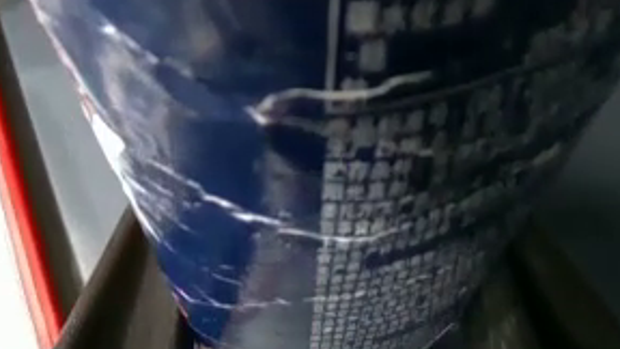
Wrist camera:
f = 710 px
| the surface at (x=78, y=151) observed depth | 22.1 cm |
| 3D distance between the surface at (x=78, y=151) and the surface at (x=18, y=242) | 3.3 cm |
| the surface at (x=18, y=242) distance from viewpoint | 20.8 cm |
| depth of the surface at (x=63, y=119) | 22.7 cm |
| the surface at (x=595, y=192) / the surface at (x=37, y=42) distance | 18.8 cm |
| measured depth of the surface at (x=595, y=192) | 20.9 cm |
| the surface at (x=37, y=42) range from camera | 24.4 cm |
